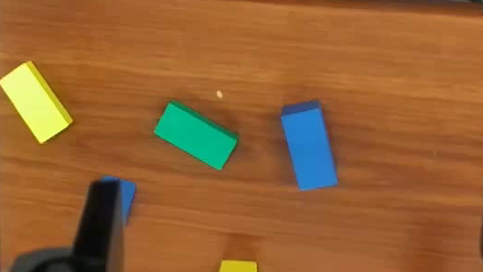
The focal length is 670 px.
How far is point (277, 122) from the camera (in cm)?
52.9
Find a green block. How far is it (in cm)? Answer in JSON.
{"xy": [187, 129], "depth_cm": 52.6}
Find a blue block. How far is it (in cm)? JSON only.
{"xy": [305, 127], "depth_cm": 48.9}
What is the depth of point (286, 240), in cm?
55.5
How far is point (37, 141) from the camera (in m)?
0.572
